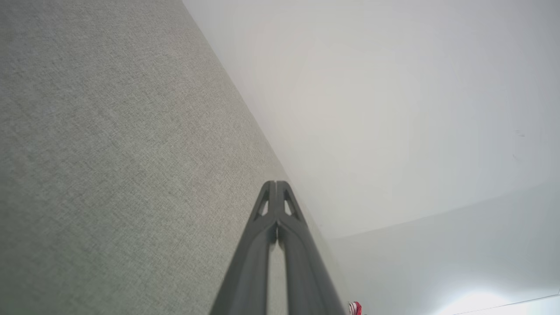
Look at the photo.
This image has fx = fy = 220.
1. Tell me if point (197, 53) is nearer to the camera than 23 cm.
no
2. What's the camera depth reading for point (481, 174), in cm?
58.5 cm
3. What distance separates point (197, 53) from point (378, 228), in cm?
80.1 cm
4. how far away is point (156, 224) from the camera in this shot
Use cm.
17.6 cm
5. What's the camera depth reading for point (320, 139), in cm?
65.7 cm
6. Point (498, 175) further away than point (378, 228)?
no
7. Measure how far point (498, 175) and point (156, 224) are from each other. Use cm.
83.0 cm
